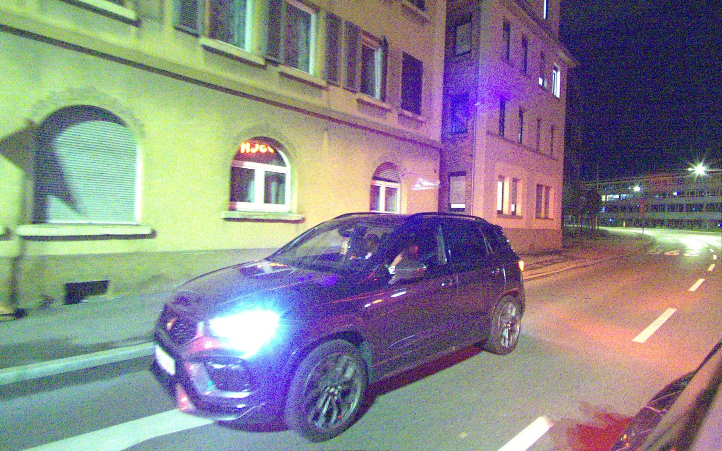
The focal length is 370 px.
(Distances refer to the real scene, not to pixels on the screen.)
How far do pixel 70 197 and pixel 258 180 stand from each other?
333 cm

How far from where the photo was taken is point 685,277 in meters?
10.5

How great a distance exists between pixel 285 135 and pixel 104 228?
12.8ft

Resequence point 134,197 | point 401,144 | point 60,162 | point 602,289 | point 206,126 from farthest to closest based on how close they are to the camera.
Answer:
point 401,144, point 602,289, point 206,126, point 134,197, point 60,162

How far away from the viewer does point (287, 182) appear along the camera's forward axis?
28.5 ft

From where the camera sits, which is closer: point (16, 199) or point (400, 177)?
point (16, 199)

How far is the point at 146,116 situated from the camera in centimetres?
637

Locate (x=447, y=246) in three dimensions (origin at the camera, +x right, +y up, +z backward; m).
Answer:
(0.92, -0.24, -3.76)

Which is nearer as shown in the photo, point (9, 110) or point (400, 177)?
point (9, 110)

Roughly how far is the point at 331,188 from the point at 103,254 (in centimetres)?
490

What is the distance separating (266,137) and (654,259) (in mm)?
16649

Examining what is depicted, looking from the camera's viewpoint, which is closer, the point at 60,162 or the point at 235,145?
the point at 60,162

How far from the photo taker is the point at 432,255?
12.8 ft

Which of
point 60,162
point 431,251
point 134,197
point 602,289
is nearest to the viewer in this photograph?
point 431,251

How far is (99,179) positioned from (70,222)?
2.51ft

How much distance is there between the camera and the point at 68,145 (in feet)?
19.0

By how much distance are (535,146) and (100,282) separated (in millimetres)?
17668

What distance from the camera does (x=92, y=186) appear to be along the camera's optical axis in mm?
6031

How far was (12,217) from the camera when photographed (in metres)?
5.23

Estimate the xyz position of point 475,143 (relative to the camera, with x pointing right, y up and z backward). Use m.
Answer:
(4.68, 2.96, -14.66)

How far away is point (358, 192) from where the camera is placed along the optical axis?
9874 millimetres

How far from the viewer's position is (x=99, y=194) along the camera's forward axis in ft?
20.1

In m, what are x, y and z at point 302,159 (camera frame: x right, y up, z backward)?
(-1.24, 1.37, -8.60)
